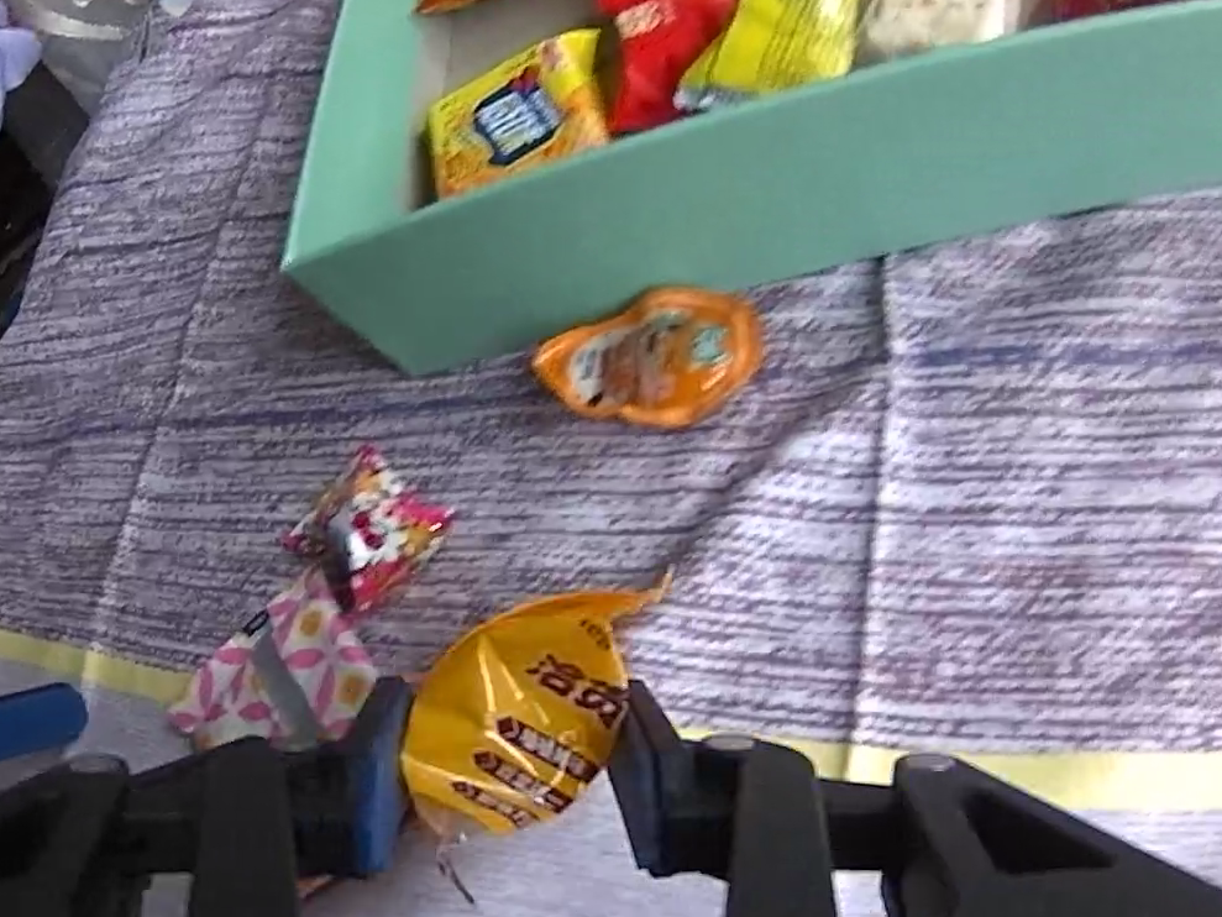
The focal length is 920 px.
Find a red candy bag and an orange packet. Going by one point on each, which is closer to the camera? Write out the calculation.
Red candy bag: at (670, 12), depth ≈ 23.1 cm
Orange packet: at (676, 352), depth ≈ 19.4 cm
Depths: 19.4 < 23.1
Answer: orange packet
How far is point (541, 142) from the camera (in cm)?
23.4
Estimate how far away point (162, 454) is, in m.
0.300
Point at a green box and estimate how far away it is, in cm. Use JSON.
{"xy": [938, 146], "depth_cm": 16.3}
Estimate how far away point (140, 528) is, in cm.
29.0
